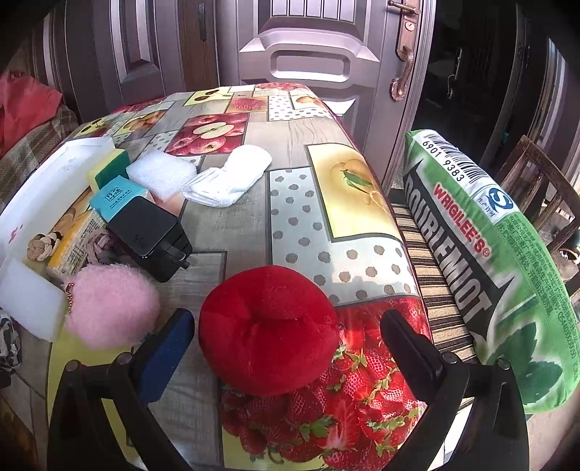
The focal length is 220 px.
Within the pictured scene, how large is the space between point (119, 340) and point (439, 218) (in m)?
0.502

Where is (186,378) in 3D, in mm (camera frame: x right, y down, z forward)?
(-64, 84, 113)

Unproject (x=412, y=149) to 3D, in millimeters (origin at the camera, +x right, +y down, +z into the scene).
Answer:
(292, -226, 430)

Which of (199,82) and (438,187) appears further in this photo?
(199,82)

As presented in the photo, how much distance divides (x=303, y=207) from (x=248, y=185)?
0.057 meters

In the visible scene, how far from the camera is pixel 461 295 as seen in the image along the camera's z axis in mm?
309

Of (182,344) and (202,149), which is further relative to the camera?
(202,149)

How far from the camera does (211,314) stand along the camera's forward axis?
0.311ft

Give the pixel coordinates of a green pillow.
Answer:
(508,254)

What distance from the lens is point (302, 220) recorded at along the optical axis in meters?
0.195

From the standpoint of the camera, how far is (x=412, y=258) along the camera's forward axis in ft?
1.295

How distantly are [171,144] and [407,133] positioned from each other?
515mm

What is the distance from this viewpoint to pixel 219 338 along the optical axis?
89 millimetres

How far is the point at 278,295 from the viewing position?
0.099 metres

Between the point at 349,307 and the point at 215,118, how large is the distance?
387 millimetres

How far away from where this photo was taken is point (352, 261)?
164 millimetres

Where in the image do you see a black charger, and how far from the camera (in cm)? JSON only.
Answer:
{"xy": [149, 236], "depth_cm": 13.6}

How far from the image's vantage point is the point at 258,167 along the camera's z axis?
0.685 feet

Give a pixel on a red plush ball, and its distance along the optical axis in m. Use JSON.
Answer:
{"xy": [268, 330], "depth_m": 0.089}

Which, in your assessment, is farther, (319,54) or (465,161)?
(319,54)
